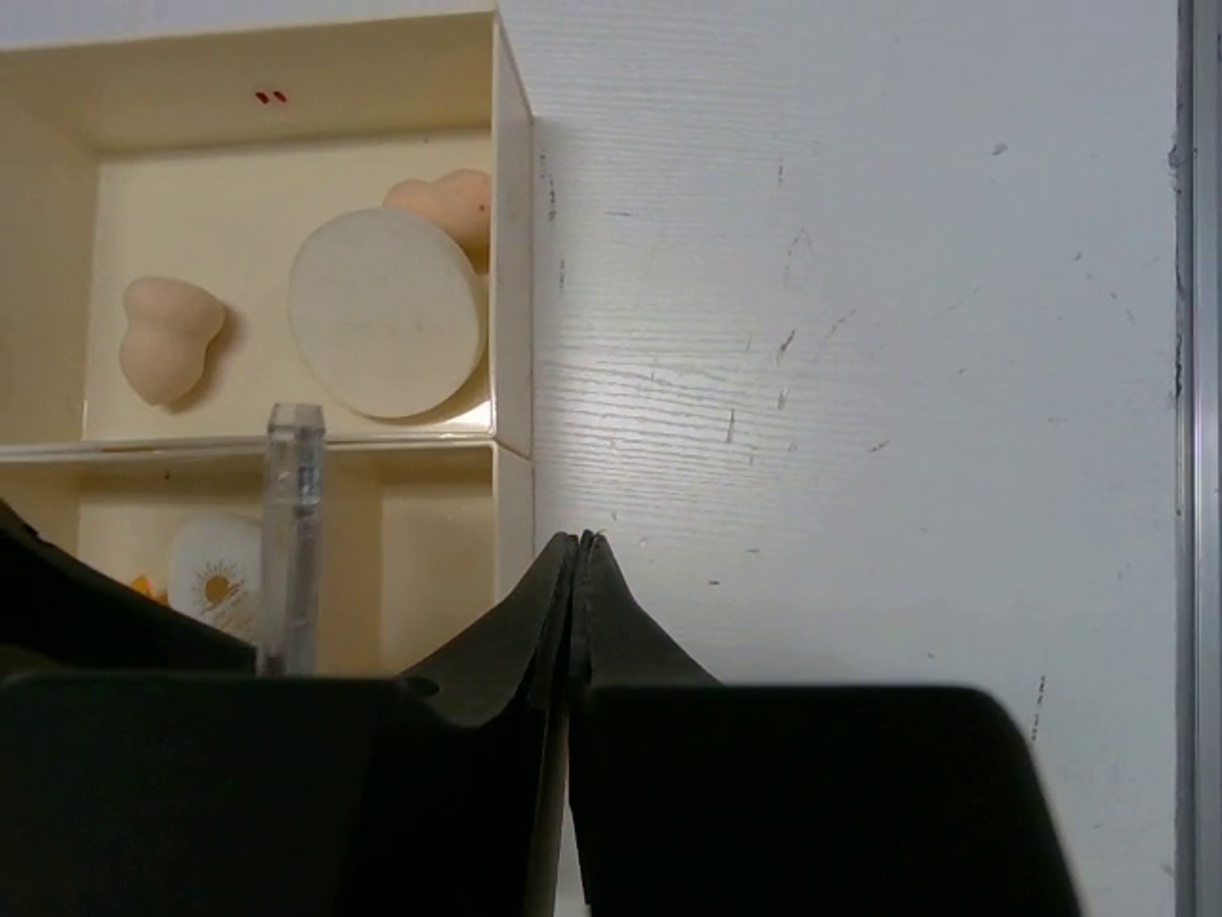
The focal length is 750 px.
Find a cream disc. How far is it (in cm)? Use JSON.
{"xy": [388, 312], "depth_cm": 31.2}
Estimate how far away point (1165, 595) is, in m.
0.31
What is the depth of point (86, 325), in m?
0.36
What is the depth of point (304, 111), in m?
0.34
